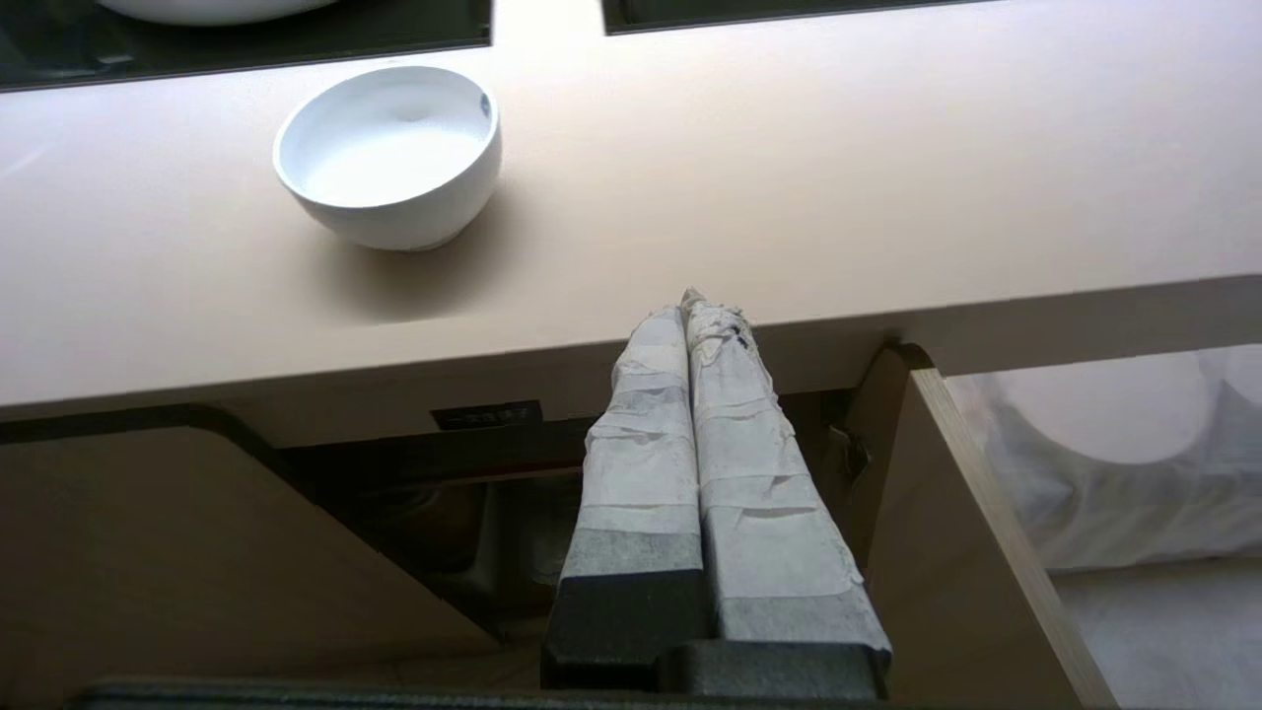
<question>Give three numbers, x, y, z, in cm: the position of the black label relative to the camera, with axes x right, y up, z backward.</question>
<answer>-7.3, -3.6, -38.9</answer>
